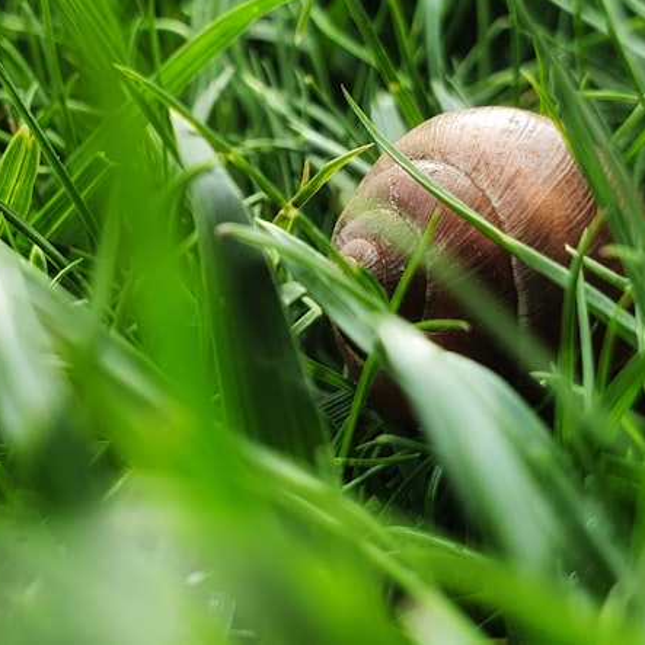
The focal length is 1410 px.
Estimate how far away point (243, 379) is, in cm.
12.7
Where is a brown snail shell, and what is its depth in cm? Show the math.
Location: (494, 190)
Edges: (383, 411), (529, 114)
Size in the image = √((529 − 383)² + (411 − 114)²) = 331 px
Real size ≈ 3.9 cm
Depth = focal length × real size ÷ size in the image = 1410 × 3.9 ÷ 331 = 16.6 cm
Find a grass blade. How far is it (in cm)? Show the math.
Location: (248, 319)
Edges: (175, 115), (294, 459)
Size in the image = √((294 − 175)² + (459 − 115)²) = 364 px
Real size ≈ 3.3 cm
Depth = focal length × real size ÷ size in the image = 1410 × 3.3 ÷ 364 = 12.8 cm
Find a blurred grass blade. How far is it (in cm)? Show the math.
Location: (471, 430)
Edges: (270, 226), (610, 581)
Size in the image = √((610 − 270)² + (581 − 226)²) = 492 px
Real size ≈ 4.0 cm
Depth = focal length × real size ÷ size in the image = 1410 × 4.0 ÷ 492 = 11.5 cm
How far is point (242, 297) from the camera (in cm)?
12.7
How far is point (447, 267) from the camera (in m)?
0.162
